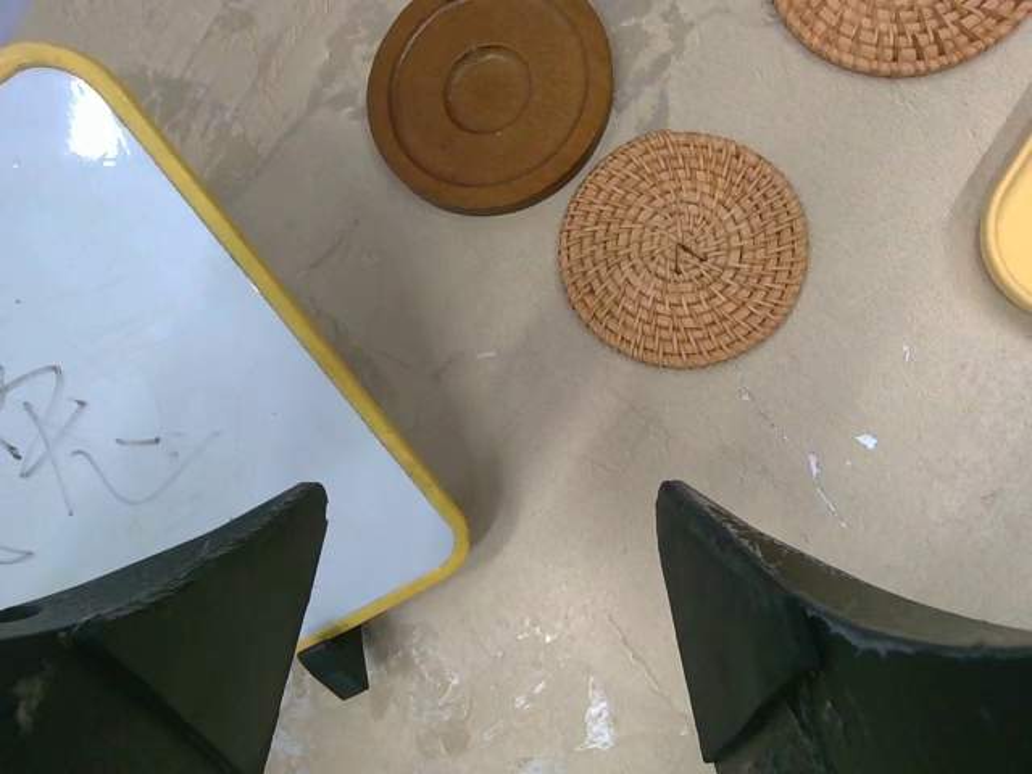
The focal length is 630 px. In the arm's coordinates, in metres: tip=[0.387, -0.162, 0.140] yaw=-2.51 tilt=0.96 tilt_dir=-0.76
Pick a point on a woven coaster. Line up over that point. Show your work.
Woven coaster: pixel (682, 241)
Spot straight below the gripper: (570, 480)
Gap right in the picture ≈ 0.048 m
Gap up in the picture ≈ 0.098 m
Picture right, in the arm's axes = (cos(yaw), sin(yaw)) = (cos(-2.51), sin(-2.51)) = (-0.807, -0.590)
Picture up, in the arm's axes = (-sin(yaw), cos(yaw)) = (0.590, -0.807)
Move = gap right × picture right + gap up × picture up = 0.048 × (-0.807, -0.590) + 0.098 × (0.590, -0.807) = (0.019, -0.107) m
New position = tip + move = (0.387, -0.162) + (0.019, -0.107) = (0.406, -0.269) m
Distance to move = √(0.019² + (-0.107)²) = 0.109 m
Lined up to begin with (within 0.02 m)? 0.109 ≥ 0.02, so no
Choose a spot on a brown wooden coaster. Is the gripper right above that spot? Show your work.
Brown wooden coaster: pixel (489, 100)
Spot straight below the gripper: (570, 480)
Gap right in the picture ≈ -0.033 m
Gap up in the picture ≈ 0.165 m
Picture right, in the arm's axes = (cos(yaw), sin(yaw)) = (cos(-2.51), sin(-2.51)) = (-0.807, -0.590)
Picture up, in the arm's axes = (-sin(yaw), cos(yaw)) = (0.590, -0.807)
Move = gap right × picture right + gap up × picture up = -0.033 × (-0.807, -0.590) + 0.165 × (0.590, -0.807) = (0.124, -0.114) m
New position = tip + move = (0.387, -0.162) + (0.124, -0.114) = (0.511, -0.276) m
Distance to move = √(0.124² + (-0.114)²) = 0.168 m
Lined up (within 0.02 m)? 0.168 ≥ 0.02, so no
